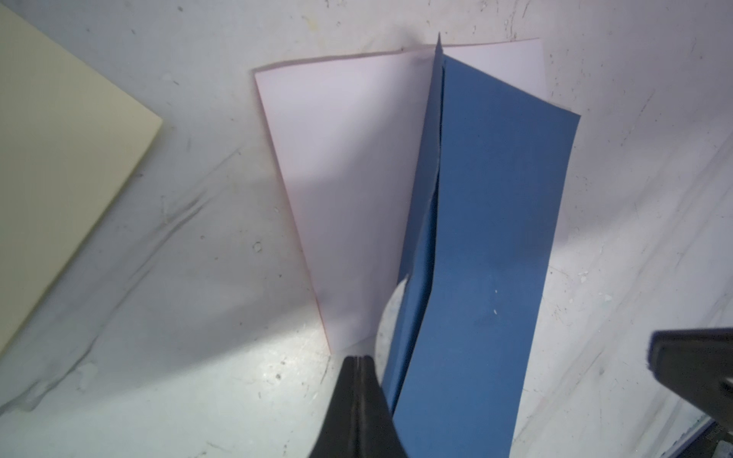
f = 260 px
Tell me how far into the scene the surface at column 202, row 39 sits, measured from the camera. (Unit: meters)
0.101
Tell me if the white sheet @ column 349, row 178 is beyond 0.3 metres from the camera. (yes/no)
No.
Is the surface at column 269, row 24 less than 0.19 metres from the camera? (yes/no)
Yes.
Please tell me the depth of the surface at column 590, row 200 as seen from the camera. (Unit: meters)
0.185
If I'm looking through this camera, how far away is the surface at column 237, row 278 (meters)?
0.113
how far is the white sheet @ column 349, row 178 from the surface at column 237, row 278 in real life
(Unit: meters)
0.067
Report the depth value at the surface at column 326, row 144. (Unit: meters)
0.120
